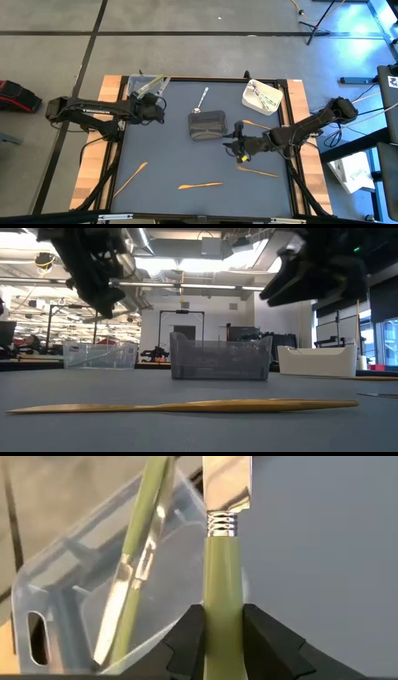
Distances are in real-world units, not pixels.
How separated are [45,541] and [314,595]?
1974 millimetres

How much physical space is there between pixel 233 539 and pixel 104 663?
21.8cm

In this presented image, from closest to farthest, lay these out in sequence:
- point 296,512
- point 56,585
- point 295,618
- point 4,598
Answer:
1. point 295,618
2. point 296,512
3. point 56,585
4. point 4,598

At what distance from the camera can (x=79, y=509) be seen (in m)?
1.862

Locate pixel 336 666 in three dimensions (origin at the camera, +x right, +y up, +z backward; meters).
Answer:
(0.030, -0.021, -0.063)

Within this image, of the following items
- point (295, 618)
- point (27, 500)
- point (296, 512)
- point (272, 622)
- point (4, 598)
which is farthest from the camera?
point (27, 500)

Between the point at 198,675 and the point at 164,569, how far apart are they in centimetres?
24.7

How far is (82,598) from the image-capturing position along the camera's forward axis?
1.093 feet

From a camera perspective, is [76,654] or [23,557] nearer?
[76,654]

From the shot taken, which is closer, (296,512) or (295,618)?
(295,618)

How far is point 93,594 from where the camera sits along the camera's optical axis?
1.110 feet

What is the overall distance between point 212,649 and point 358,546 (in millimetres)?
196

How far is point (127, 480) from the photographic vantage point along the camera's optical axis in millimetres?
1791

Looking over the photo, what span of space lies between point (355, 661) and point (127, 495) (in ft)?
0.768

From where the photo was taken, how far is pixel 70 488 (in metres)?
2.013

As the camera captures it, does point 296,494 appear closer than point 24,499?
Yes

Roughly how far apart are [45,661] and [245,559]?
0.678ft

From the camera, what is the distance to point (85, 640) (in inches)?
12.23

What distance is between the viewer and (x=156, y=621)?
288 mm

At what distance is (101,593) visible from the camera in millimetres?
334

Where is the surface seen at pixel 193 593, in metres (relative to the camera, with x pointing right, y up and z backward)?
(-0.005, -0.025, -0.285)

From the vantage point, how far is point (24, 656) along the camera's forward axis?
0.256m

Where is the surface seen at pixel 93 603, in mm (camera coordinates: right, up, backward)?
(-122, -42, -332)
